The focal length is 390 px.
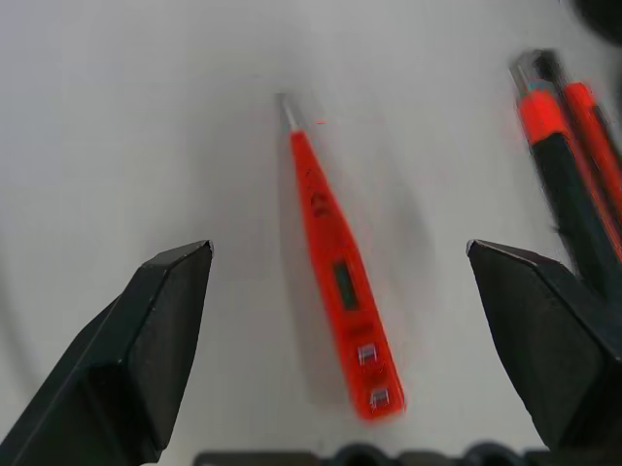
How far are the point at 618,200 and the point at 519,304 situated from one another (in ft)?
0.40

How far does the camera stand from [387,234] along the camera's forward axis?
15.0 centimetres

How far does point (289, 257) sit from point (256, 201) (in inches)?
0.97

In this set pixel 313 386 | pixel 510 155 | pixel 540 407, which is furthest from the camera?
pixel 510 155

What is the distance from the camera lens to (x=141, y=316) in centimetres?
6.3

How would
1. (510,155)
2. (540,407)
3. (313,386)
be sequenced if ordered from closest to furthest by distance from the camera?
1. (540,407)
2. (313,386)
3. (510,155)

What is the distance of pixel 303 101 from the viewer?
0.510ft

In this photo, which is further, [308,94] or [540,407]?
[308,94]

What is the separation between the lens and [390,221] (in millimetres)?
151

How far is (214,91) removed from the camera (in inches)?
5.96

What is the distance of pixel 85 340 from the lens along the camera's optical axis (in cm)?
6.2

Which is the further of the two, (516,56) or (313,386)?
(516,56)

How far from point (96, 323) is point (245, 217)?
0.08 m

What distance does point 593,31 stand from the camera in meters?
0.17

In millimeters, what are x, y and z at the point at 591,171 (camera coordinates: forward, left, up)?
(163, -122, 28)

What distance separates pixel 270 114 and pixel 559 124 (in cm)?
12.4

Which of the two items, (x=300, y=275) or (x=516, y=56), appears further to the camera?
(x=516, y=56)

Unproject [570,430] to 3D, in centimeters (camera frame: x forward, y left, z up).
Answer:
(6.5, -4.5, -3.3)

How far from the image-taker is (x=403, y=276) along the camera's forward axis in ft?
0.48

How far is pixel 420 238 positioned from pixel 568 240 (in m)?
0.07

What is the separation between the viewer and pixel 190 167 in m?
0.14

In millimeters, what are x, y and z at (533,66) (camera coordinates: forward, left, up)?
(174, -102, 78)

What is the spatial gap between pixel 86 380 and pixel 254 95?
124 millimetres
